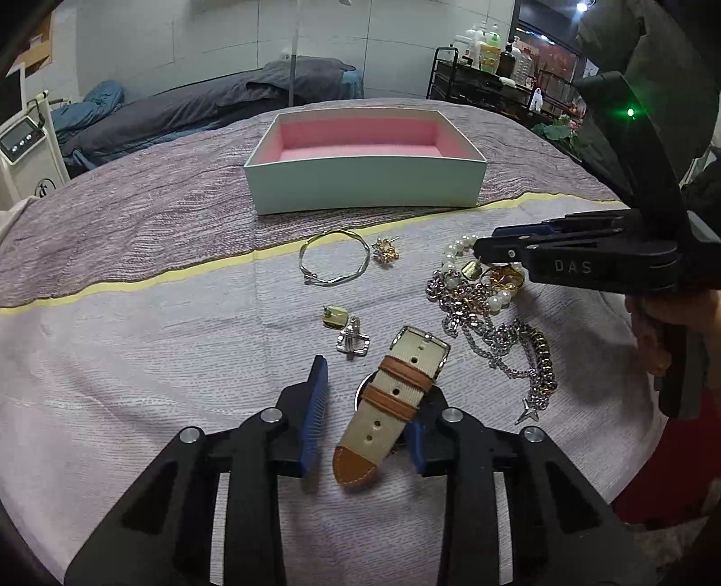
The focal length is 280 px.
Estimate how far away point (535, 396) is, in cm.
12.0
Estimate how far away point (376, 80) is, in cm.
115.5
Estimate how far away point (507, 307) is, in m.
0.16
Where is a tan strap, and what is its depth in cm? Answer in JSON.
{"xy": [391, 365], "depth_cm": 8.4}
